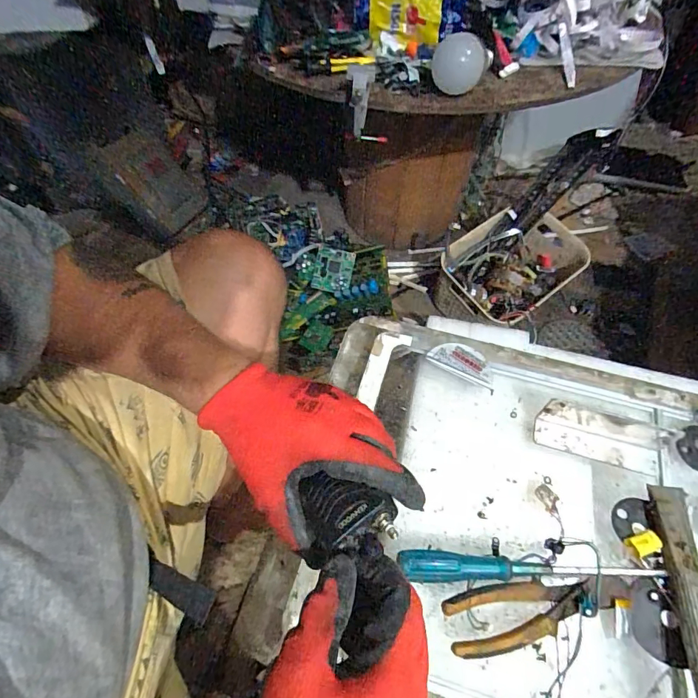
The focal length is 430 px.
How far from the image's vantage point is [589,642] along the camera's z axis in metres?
0.381

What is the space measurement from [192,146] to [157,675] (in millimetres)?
1330

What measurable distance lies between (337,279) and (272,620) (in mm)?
672

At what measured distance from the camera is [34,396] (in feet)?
1.326

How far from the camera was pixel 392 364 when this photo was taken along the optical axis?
54.7cm

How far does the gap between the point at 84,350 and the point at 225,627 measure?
50.9cm

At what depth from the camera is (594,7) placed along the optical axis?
1.897ft

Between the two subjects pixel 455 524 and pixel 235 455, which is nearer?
pixel 235 455

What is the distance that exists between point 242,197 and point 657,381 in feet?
3.324

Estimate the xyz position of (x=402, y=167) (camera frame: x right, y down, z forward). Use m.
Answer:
(0.109, -0.368, 0.863)

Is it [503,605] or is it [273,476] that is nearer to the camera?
[273,476]

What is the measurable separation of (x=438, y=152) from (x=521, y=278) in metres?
0.300

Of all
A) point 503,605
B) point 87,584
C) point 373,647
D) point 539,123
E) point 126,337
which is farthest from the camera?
point 539,123

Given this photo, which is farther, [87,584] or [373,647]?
[87,584]

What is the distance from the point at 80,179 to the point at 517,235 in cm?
102.7

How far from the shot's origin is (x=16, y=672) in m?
0.227

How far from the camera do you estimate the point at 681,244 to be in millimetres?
1007

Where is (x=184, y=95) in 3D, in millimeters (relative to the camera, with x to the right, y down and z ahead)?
(-460, -707, 1191)

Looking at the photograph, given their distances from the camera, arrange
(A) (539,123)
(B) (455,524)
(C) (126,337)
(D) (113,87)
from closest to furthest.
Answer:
(C) (126,337), (B) (455,524), (D) (113,87), (A) (539,123)

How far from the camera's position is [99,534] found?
293 millimetres

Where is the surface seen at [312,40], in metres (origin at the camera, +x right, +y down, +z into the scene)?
(-0.051, -0.431, 0.595)

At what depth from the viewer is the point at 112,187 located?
3.388ft

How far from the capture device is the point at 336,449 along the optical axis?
0.280m
